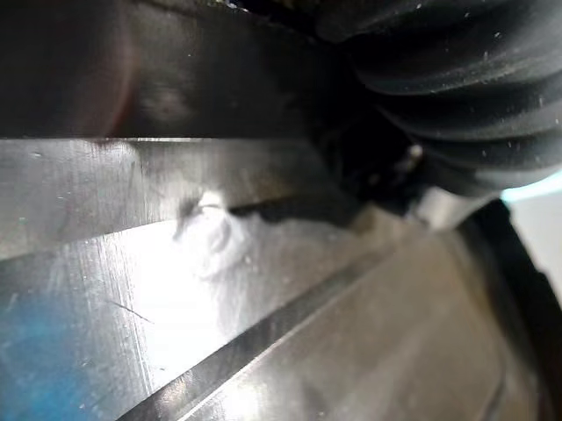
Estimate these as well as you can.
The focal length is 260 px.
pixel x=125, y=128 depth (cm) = 7.3
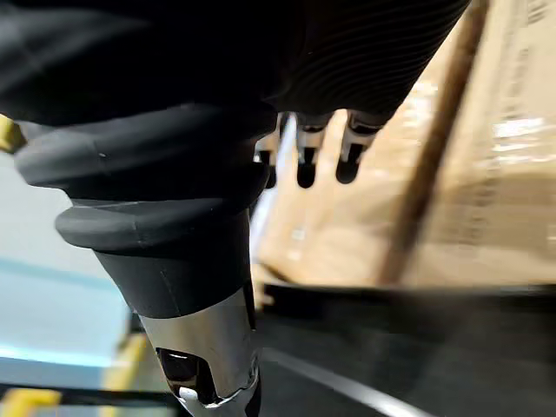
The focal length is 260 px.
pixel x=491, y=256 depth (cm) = 16.7
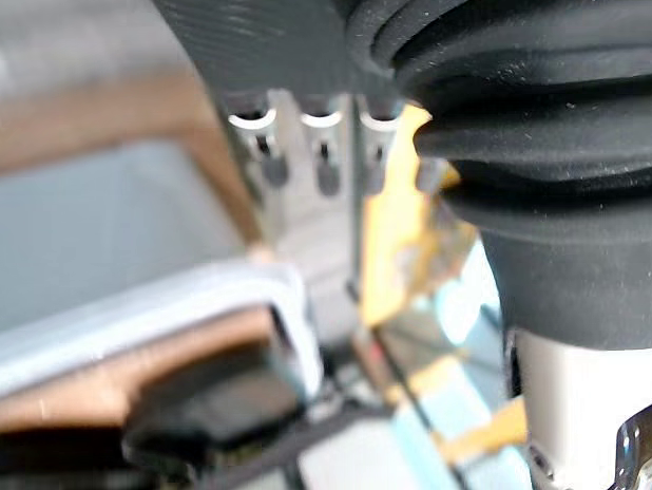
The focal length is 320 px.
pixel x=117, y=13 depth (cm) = 48.1
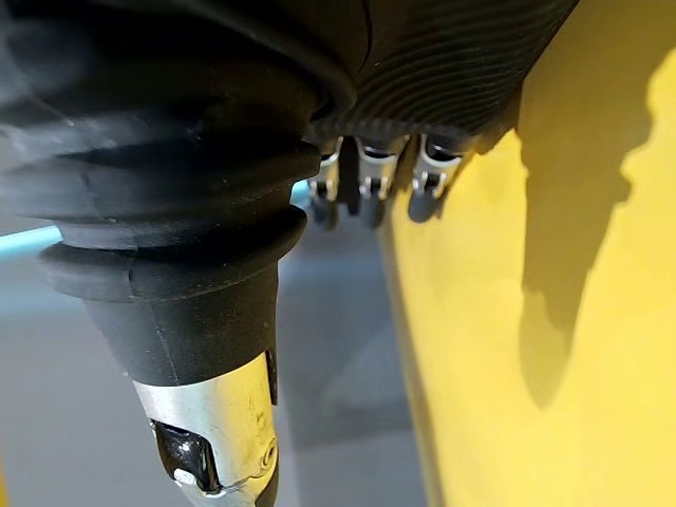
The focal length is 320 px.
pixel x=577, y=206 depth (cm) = 10.8
